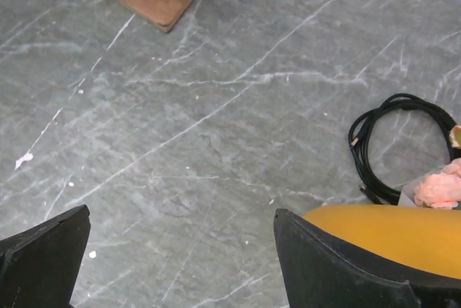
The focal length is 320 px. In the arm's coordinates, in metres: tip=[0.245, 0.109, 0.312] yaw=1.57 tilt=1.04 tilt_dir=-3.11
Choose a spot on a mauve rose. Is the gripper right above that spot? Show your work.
Mauve rose: at (443, 189)
Where the gripper would land: (200, 223)
Gap right in the picture ≈ 0.301 m
Gap up in the picture ≈ 0.040 m
Picture right, in the arm's axes = (cos(yaw), sin(yaw)) = (cos(1.57), sin(1.57)) = (0.001, 1.000)
Picture up, in the arm's axes = (-sin(yaw), cos(yaw)) = (-1.000, 0.001)
Move = gap right · picture right + gap up · picture up = 0.301 · (0.001, 1.000) + 0.040 · (-1.000, 0.001) = (-0.040, 0.301) m
Goal = tip + move = (0.245, 0.109) + (-0.040, 0.301) = (0.205, 0.410) m
Length of the move = √((-0.040)² + 0.301²) = 0.304 m
Lined up (within 0.02 m)? 0.304 ≥ 0.02, so no
